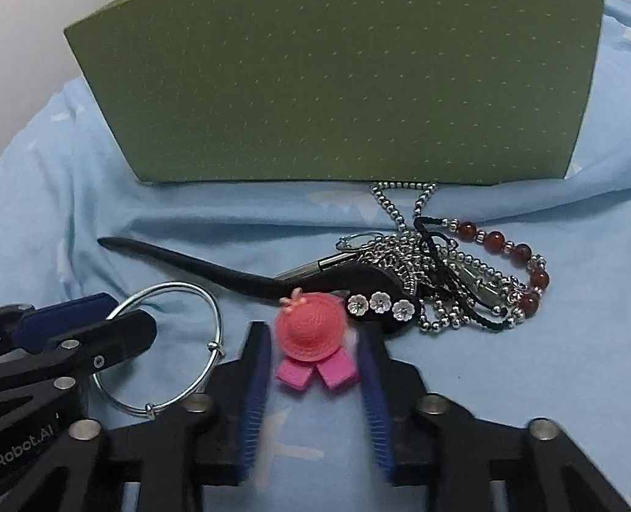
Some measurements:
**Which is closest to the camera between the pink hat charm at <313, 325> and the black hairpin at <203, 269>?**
The pink hat charm

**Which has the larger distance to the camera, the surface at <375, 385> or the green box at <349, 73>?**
The green box at <349, 73>

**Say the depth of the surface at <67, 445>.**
58mm

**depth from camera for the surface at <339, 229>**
158mm

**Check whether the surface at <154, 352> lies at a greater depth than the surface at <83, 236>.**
No

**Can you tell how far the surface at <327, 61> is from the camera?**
130mm

